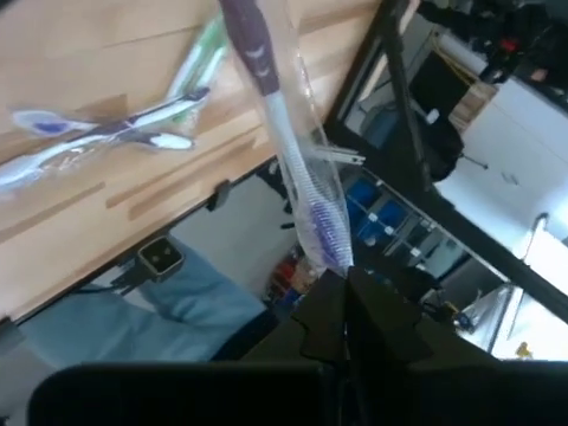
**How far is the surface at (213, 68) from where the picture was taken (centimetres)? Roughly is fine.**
35 centimetres

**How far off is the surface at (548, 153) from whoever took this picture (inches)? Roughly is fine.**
155 inches

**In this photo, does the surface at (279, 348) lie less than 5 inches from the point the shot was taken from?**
yes

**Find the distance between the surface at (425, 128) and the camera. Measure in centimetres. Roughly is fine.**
284 centimetres

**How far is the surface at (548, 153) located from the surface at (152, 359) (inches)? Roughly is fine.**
181 inches

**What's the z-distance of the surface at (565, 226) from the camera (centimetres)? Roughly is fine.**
400 centimetres

